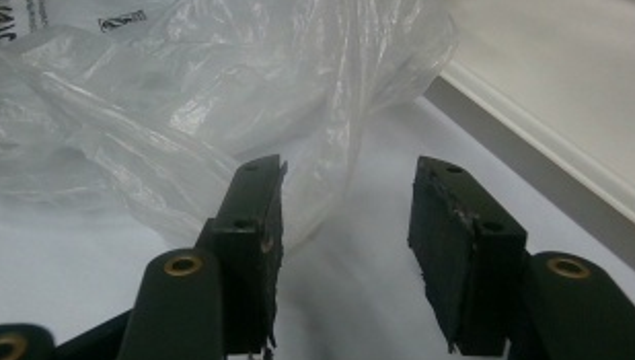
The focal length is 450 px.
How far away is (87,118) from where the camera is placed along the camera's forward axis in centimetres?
12.5

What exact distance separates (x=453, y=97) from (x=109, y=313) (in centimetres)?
14.0

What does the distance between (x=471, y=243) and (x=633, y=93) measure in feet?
0.507

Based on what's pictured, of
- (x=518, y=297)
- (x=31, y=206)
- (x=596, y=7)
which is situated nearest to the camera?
(x=518, y=297)

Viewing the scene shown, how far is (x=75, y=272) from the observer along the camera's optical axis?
13.4 cm

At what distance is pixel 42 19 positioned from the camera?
21.9cm

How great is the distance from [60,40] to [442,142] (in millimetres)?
139

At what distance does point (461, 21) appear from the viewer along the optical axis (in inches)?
8.53

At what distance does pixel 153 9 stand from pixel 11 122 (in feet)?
0.346

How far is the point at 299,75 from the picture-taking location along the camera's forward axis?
15.2 centimetres

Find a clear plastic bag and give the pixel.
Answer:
(126, 60)

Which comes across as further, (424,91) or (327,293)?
(424,91)

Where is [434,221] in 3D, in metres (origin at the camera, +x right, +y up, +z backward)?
(0.023, -0.008, -0.090)

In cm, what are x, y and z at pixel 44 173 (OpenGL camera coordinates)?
(-9.1, 0.2, -14.5)

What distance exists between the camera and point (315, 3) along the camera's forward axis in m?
0.147

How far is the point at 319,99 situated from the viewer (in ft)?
0.493

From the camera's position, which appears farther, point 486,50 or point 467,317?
point 486,50

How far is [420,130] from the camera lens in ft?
0.557
